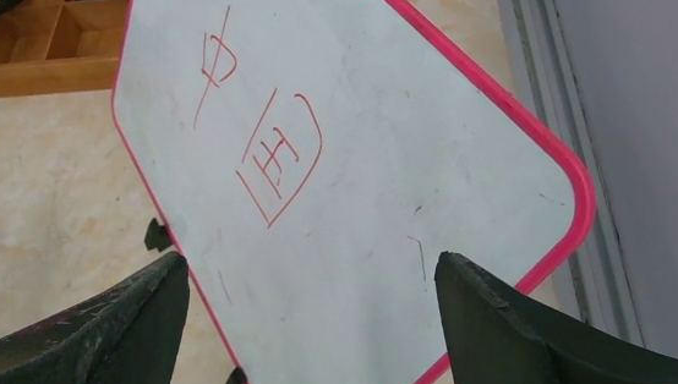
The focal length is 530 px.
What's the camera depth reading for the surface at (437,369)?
roughly 25.5 centimeters

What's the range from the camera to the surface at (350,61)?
roughly 27.3 centimeters

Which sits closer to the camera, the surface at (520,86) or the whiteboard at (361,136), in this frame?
the whiteboard at (361,136)

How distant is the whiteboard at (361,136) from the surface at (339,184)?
roughly 3.2 centimeters

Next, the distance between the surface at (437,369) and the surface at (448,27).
roughly 42.6 centimeters

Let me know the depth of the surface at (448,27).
roughly 58.0 centimeters

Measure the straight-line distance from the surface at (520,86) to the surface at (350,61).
roughly 33.9 centimeters

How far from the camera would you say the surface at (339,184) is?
roughly 29.2 centimeters

